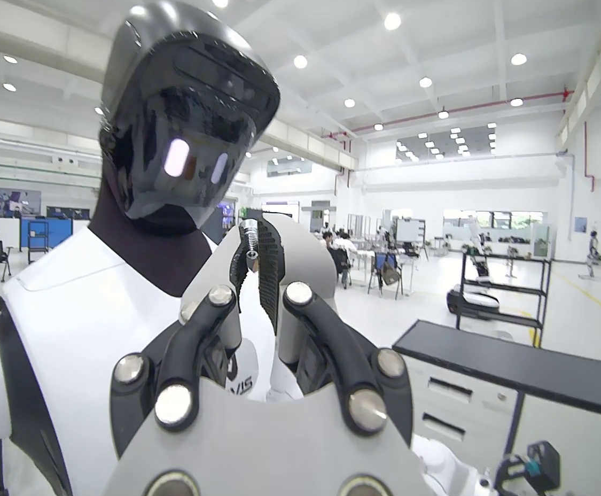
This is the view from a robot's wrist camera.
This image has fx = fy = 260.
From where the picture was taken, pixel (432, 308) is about 418.3 cm away.
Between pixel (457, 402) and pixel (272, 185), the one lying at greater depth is pixel (272, 185).
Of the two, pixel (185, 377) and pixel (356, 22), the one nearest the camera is pixel (185, 377).
